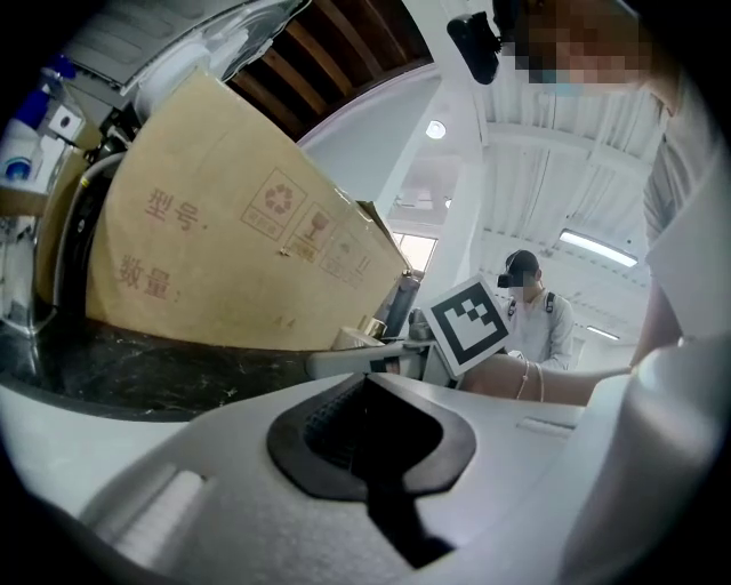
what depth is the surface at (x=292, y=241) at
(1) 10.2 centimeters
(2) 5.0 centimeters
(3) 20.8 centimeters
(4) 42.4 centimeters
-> 3
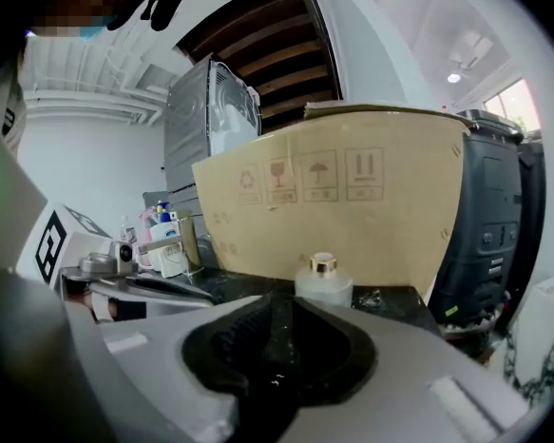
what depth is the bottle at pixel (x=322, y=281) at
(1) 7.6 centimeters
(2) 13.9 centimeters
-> 2
